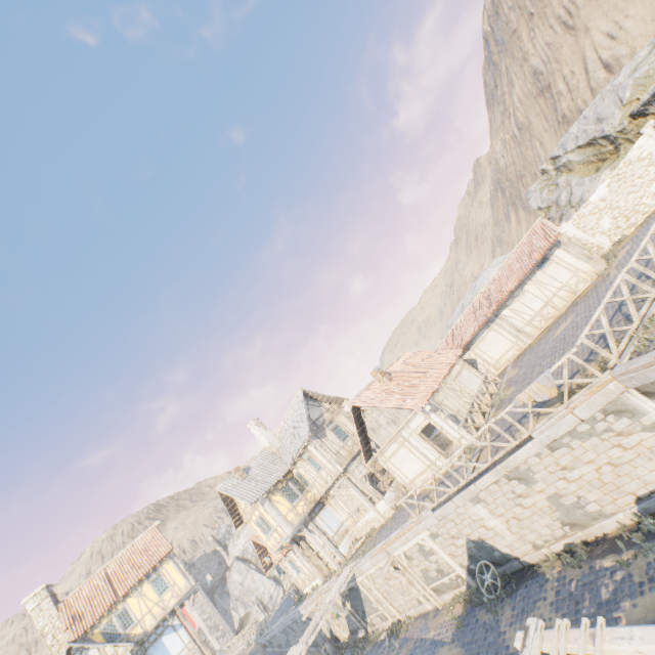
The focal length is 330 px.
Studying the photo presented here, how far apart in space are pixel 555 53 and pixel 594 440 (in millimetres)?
58556

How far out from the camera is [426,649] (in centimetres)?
1395

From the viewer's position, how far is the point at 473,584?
1386cm

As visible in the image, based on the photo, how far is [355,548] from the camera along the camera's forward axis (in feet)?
71.7

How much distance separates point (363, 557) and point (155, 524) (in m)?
19.3

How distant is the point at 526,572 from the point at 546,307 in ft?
47.7

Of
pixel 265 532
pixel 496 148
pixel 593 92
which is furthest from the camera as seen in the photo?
pixel 496 148

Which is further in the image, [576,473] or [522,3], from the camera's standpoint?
[522,3]

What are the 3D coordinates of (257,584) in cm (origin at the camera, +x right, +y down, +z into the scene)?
(-1137, 4173, 5309)

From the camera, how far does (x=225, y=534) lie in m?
61.2

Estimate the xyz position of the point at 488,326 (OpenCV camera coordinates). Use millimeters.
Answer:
(11128, -35, 22609)

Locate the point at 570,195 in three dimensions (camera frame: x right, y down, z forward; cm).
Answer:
(1743, -943, 2348)

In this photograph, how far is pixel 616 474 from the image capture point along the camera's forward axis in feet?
31.4

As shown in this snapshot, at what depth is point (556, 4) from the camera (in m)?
44.0

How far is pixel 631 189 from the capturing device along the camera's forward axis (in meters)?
18.7

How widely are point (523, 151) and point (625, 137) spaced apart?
42.6 metres

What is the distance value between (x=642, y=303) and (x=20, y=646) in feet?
435

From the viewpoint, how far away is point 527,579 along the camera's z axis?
11695 millimetres

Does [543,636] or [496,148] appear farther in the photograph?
[496,148]

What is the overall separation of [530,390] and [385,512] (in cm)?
1467

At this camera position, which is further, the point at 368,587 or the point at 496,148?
the point at 496,148

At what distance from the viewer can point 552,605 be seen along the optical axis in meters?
10.0

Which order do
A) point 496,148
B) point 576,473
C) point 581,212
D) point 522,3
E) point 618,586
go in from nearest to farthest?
point 618,586
point 576,473
point 581,212
point 522,3
point 496,148
